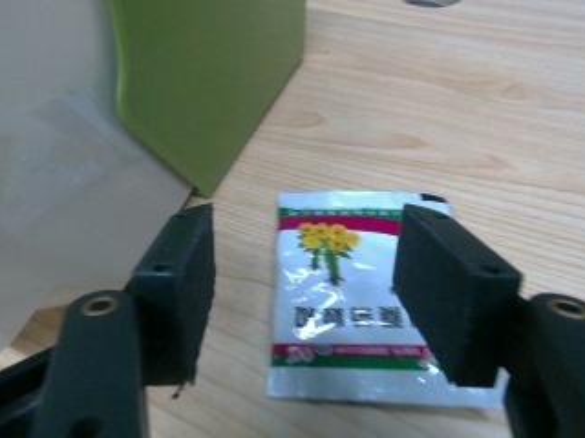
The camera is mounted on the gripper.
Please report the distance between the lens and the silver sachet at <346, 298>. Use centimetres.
About 13.5 centimetres from the camera.
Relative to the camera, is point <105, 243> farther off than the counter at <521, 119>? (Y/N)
N
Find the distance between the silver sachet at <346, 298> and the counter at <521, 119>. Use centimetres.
Around 14.1 centimetres, point to point.
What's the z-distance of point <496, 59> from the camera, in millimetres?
About 237 millimetres from the camera.
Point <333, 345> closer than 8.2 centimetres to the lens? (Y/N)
N
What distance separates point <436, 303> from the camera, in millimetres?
Around 83 millimetres.
